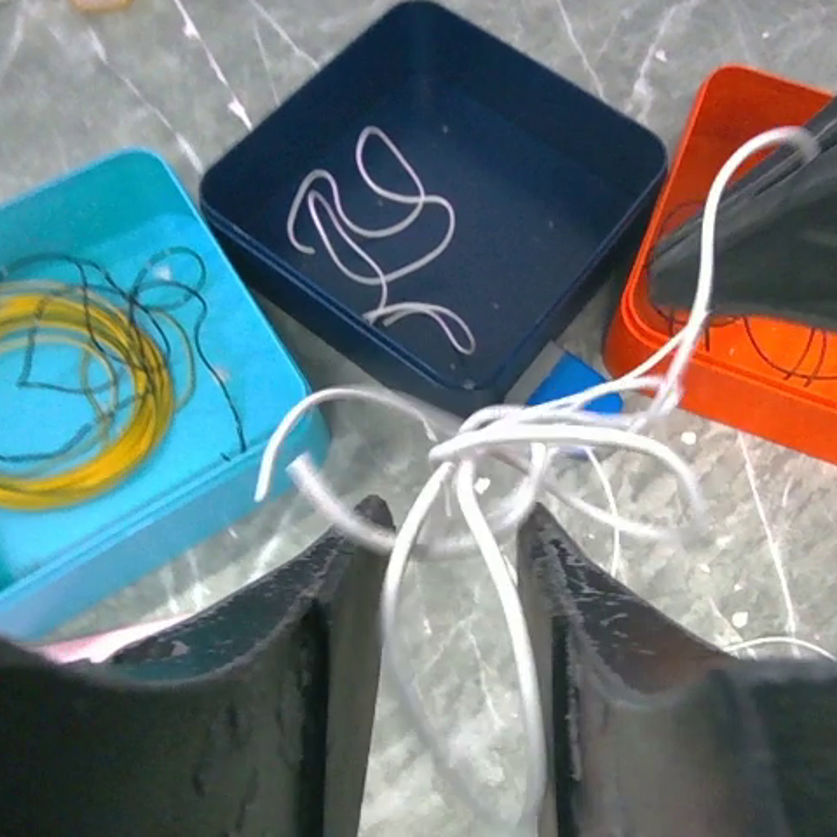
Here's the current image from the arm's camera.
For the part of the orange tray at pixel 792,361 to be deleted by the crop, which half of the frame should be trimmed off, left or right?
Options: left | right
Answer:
right
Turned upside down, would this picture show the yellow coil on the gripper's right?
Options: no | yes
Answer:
yes
